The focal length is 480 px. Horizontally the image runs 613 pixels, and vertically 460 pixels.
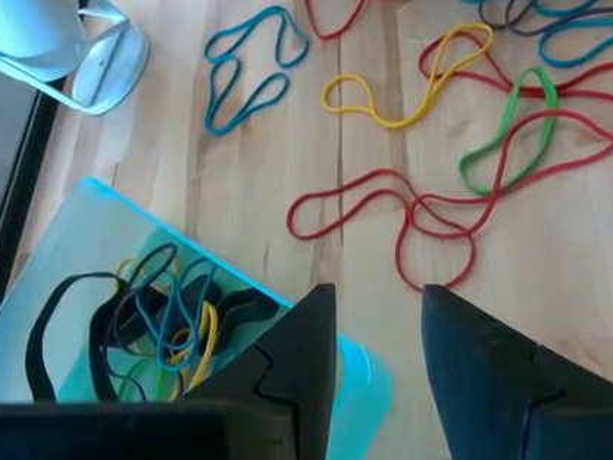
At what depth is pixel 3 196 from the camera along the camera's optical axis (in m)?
0.499

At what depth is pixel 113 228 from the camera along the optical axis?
1.190 feet

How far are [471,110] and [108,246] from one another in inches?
10.74

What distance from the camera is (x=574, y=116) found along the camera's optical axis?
0.752 ft

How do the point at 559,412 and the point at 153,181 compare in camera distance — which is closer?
the point at 559,412

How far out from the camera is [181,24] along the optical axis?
46.9cm

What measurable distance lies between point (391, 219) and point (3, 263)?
393mm

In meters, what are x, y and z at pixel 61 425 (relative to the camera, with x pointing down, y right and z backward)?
(0.014, -0.018, -0.036)

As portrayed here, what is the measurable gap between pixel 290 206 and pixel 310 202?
0.047 ft

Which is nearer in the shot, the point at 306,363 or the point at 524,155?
the point at 306,363

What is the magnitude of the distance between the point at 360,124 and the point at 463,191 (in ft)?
0.285

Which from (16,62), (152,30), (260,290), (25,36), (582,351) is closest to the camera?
(582,351)

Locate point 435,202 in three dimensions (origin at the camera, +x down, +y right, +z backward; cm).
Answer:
(-1.5, 7.1, -25.8)

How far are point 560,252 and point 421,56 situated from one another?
0.503 ft

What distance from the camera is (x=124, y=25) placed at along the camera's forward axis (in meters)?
0.495

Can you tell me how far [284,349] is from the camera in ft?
0.241

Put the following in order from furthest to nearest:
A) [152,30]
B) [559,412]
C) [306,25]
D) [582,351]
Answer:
[152,30]
[306,25]
[582,351]
[559,412]

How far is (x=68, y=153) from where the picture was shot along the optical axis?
493 millimetres

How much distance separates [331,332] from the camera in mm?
85

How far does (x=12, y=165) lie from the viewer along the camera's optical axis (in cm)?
51.5

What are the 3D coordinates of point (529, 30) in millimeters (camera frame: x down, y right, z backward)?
(-115, 128, -261)

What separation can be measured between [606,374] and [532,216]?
7.7cm

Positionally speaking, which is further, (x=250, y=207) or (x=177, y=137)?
(x=177, y=137)
